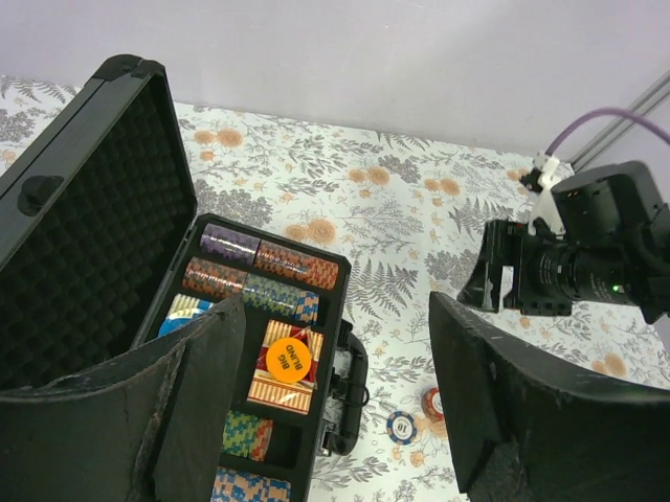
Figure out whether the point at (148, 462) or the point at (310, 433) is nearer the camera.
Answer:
It looks like the point at (148, 462) is nearer.
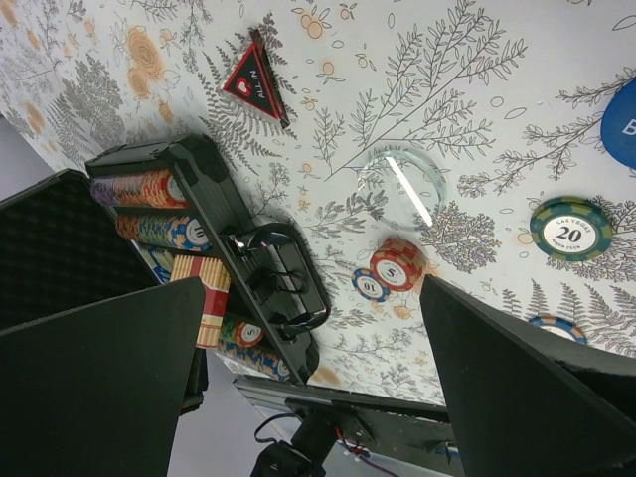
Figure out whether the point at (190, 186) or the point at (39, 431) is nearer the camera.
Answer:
It looks like the point at (39, 431) is nearer.
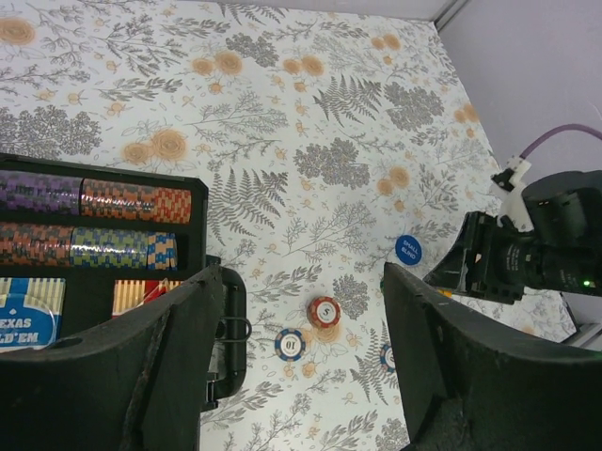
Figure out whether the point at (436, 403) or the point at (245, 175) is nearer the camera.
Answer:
It looks like the point at (436, 403) is nearer.
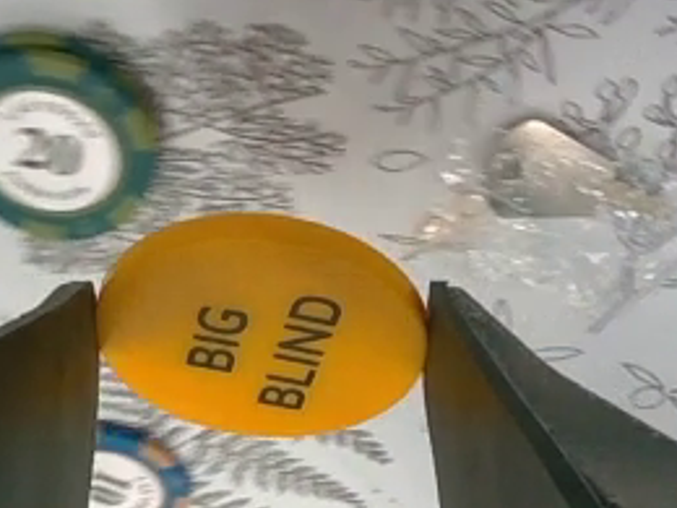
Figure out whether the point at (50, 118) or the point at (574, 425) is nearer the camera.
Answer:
It looks like the point at (574, 425) is nearer.
